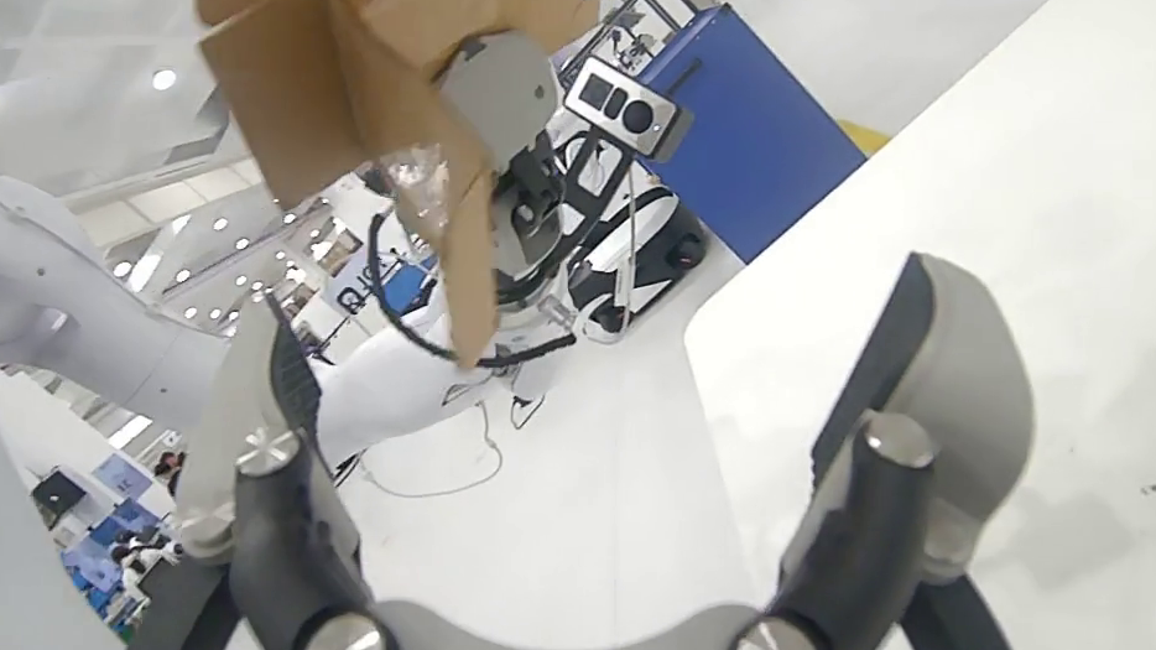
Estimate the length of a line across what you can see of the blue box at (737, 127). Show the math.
Physical span ≈ 38.5 cm
Edge pixels: (670, 189), (793, 77)
Apparent span = √((793 − 670)² + (189 − 77)²) = 166 px
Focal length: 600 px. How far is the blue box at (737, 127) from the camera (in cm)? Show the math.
Distance = focal length × physical span ÷ apparent span = 600 × 38.5 ÷ 166 = 139.2 cm
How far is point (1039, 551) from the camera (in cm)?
27.5
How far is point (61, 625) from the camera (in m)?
0.306
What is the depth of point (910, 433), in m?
0.077
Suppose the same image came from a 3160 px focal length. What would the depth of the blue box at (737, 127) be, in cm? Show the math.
Distance = focal length × physical span ÷ apparent span = 3160 × 38.5 ÷ 166 = 732.9 cm
